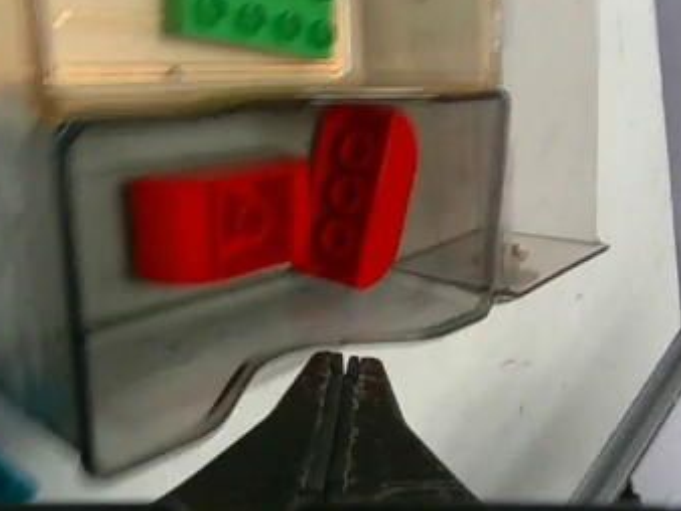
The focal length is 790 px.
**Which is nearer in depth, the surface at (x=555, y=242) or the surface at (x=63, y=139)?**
the surface at (x=63, y=139)

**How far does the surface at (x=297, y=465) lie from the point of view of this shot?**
~9.1 cm

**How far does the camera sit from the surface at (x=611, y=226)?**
~49.9 cm

